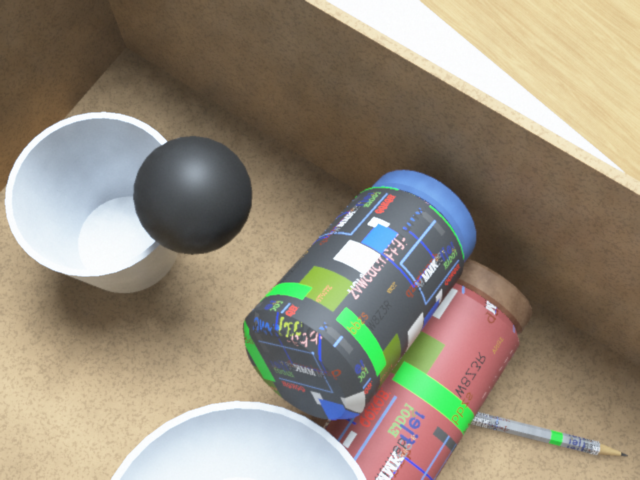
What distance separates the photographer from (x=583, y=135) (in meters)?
1.231

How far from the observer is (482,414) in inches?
18.30

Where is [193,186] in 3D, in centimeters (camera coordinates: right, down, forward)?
(-5.7, -2.4, 36.8)

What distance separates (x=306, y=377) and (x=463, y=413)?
0.100 metres

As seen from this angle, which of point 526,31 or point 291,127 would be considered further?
point 526,31

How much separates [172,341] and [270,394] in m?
0.066

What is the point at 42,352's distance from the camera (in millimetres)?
478

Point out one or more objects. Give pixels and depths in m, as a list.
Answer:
- cup [87, 202]: 0.494 m

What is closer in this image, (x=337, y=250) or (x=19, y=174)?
(x=337, y=250)

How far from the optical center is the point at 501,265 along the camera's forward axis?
47.8 centimetres

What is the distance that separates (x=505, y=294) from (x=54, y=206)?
254 millimetres

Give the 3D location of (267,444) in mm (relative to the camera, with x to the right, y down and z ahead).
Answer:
(-25, 99, 398)

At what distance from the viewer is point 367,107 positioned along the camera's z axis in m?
0.413

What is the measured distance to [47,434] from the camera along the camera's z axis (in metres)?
0.463

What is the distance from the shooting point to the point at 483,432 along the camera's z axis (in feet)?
1.533

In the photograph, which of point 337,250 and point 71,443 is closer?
point 337,250

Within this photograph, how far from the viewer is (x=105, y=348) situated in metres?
0.480

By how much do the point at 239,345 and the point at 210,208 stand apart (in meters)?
0.134
